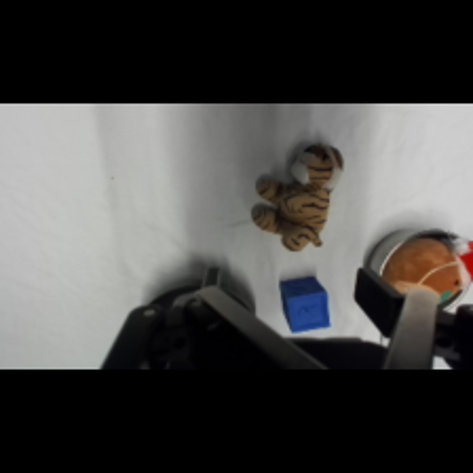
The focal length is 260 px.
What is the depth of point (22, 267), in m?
0.37
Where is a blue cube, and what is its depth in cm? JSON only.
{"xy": [305, 300], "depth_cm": 34.7}
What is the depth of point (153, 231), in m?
0.36
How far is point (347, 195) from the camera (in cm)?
35.9
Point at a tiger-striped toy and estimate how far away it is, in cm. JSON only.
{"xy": [300, 214], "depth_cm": 30.1}
